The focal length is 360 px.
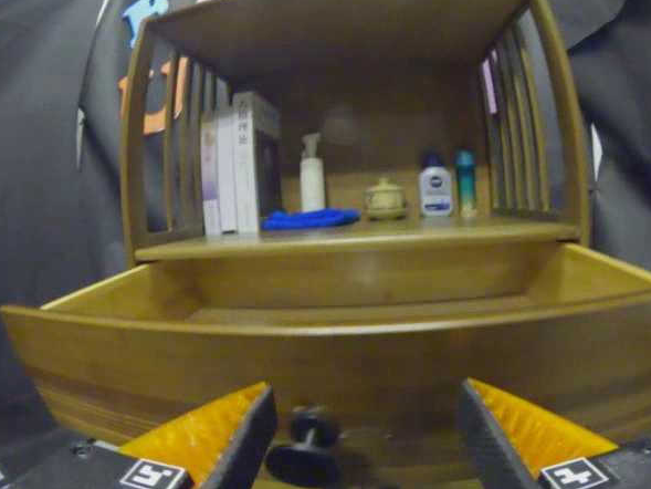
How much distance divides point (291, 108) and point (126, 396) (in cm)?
67.3

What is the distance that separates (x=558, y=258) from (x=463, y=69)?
0.525 meters

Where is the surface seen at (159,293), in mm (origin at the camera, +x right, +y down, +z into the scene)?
(-217, 71, 423)

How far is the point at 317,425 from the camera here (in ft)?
0.512

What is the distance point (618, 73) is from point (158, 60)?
4.743 ft

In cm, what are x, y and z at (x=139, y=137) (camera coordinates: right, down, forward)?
(-25.7, -16.4, 41.5)

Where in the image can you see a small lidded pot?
[384, 199]

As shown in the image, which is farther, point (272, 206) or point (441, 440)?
point (272, 206)

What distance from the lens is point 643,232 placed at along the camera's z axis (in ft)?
1.950

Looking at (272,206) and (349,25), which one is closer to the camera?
(349,25)

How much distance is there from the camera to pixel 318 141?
674 millimetres

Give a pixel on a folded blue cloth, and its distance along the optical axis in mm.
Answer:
[308,219], 578 mm

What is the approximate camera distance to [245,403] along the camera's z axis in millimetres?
123

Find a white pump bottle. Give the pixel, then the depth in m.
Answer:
[312,174], 0.665 m

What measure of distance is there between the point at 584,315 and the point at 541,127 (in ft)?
1.238

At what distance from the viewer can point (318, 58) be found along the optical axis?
601mm

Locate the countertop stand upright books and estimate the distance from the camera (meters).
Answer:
(238, 166), 0.573 meters

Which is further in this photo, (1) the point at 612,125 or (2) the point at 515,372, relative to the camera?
(1) the point at 612,125

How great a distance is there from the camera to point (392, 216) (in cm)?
62.9

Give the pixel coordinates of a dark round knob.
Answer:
(306, 451)

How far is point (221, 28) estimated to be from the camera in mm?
441

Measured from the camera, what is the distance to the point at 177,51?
0.486m

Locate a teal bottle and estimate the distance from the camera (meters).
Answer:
[466,183], 0.640 meters
